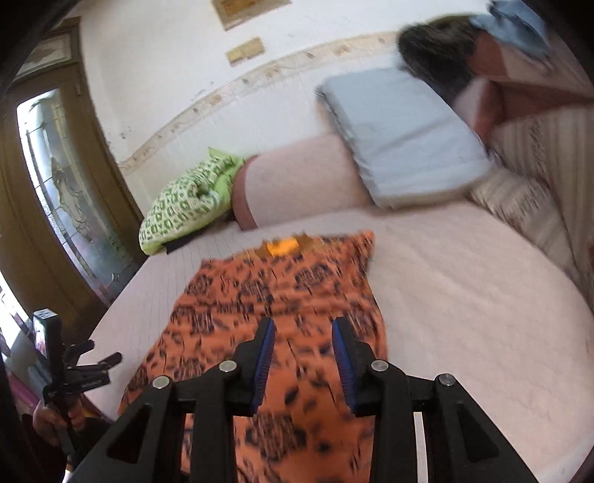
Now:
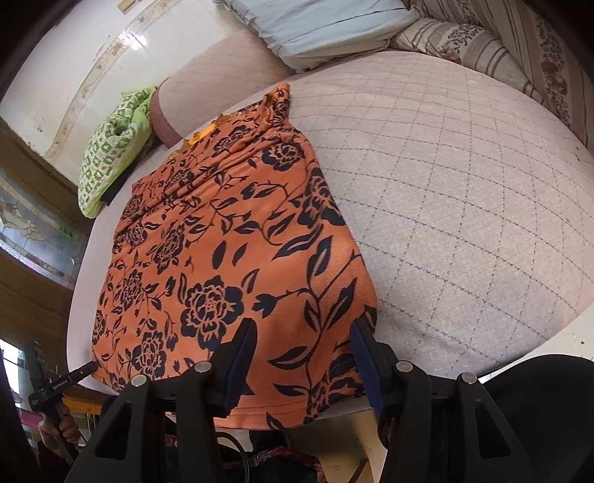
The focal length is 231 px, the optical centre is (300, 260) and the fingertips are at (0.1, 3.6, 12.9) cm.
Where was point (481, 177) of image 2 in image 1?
[495, 390]
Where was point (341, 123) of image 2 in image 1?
[413, 307]
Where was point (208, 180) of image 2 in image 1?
[288, 315]
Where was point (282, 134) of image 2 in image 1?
[363, 302]
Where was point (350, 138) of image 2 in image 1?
[417, 330]
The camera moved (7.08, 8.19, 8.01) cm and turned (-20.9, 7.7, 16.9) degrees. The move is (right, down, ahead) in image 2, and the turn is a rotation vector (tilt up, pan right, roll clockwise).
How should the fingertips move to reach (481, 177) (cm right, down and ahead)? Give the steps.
In image 1: (495, 390)
Lens distortion: too large to triangulate
Depth by eye: about 14.7 cm
Right of the camera: about 16.2 cm
Down from the camera: about -7.4 cm
Offset = (right, down, depth) - fingertips = (16.2, -7.4, 14.7) - (0.1, 3.6, 12.9) = (16.1, -11.0, 1.8) cm
Between the fingers? no
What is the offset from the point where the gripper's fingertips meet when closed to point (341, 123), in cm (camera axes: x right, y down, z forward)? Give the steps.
In image 1: (413, 307)
Lens distortion: too large to triangulate
Depth by eye: about 25.7 cm
Right of the camera: about 5.4 cm
Down from the camera: about -17.7 cm
Offset = (right, down, depth) - fingertips = (5.4, -17.7, 25.7) - (0.1, 3.6, 12.9) = (5.3, -21.3, 12.8) cm
Between the fingers? no
